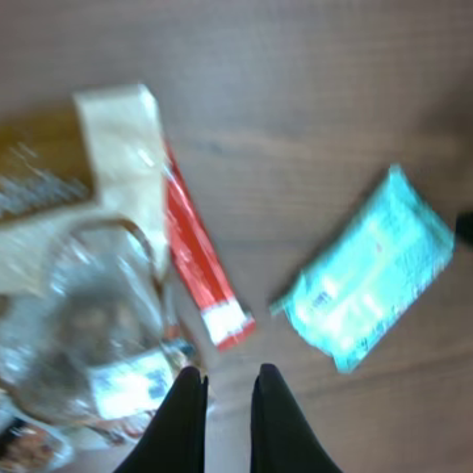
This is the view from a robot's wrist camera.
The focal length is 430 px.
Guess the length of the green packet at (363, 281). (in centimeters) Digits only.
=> 12.6
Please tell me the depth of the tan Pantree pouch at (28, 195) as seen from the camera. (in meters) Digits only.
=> 0.241
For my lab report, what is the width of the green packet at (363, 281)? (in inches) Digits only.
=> 2.7
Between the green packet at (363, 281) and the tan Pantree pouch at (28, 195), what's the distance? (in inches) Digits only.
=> 8.8
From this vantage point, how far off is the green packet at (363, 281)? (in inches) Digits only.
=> 11.8
